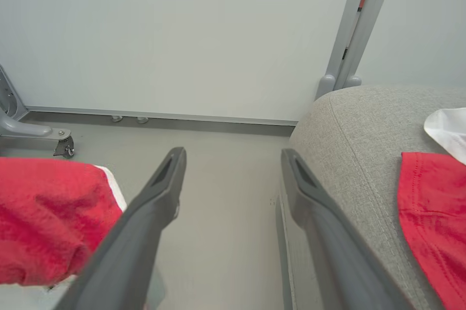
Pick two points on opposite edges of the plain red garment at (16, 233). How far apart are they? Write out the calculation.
Real span: about 10.5 cm
Edge pixels: (16, 158), (16, 282)
Span in the image = 282 - 158 = 124 px
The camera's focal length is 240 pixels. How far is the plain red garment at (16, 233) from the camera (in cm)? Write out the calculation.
Depth = focal length * real span / span in the image = 240 * 10.5 / 124 = 20.3 cm
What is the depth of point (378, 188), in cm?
23.7
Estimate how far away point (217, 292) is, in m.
0.473
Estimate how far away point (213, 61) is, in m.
0.657
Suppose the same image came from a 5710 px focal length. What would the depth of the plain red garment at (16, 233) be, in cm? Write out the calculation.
Depth = focal length * real span / span in the image = 5710 * 10.5 / 124 = 483.5 cm
